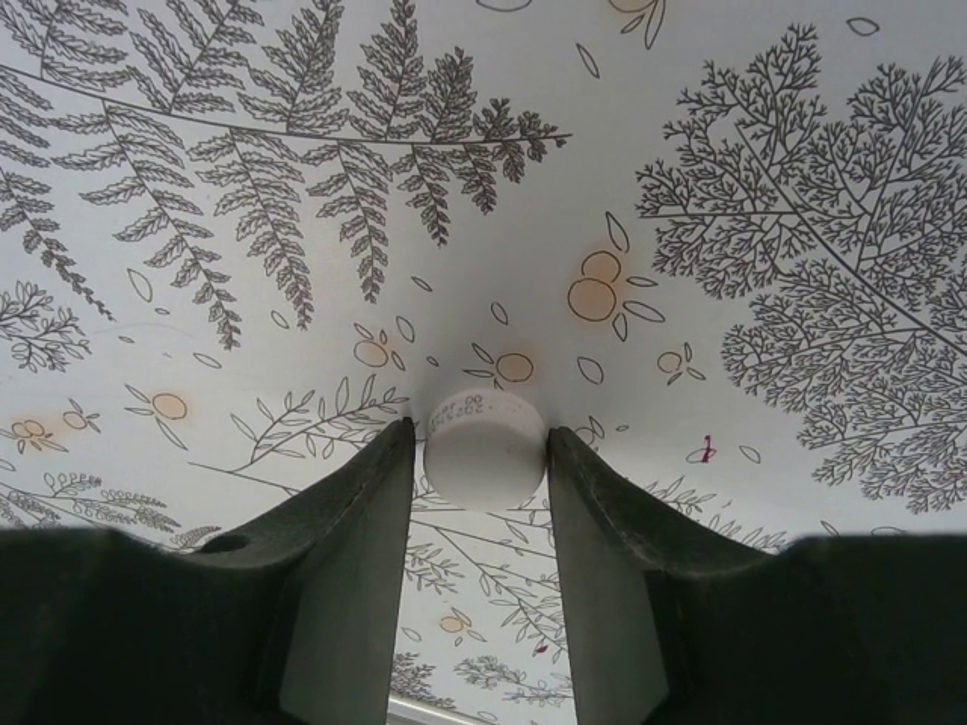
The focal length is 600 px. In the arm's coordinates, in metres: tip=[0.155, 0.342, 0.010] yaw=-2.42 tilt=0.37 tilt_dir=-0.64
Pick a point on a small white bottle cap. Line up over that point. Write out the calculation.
Small white bottle cap: pixel (484, 450)
Going straight down, the gripper lands at: (479, 436)
Error right in the picture ≈ 0.003 m
Error up in the picture ≈ 0.004 m
Picture right, in the arm's axes = (cos(yaw), sin(yaw)) = (cos(-2.42), sin(-2.42)) = (-0.751, -0.661)
Picture up, in the arm's axes = (-sin(yaw), cos(yaw)) = (0.661, -0.751)
Move = error right × picture right + error up × picture up = 0.003 × (-0.751, -0.661) + 0.004 × (0.661, -0.751) = (0.000, -0.005) m
Goal = tip + move = (0.155, 0.342) + (0.000, -0.005) = (0.155, 0.337) m
Distance to move = √(0.000² + (-0.005)²) = 0.005 m
Lined up before the move (within 0.02 m)? 0.005 < 0.02, so yes
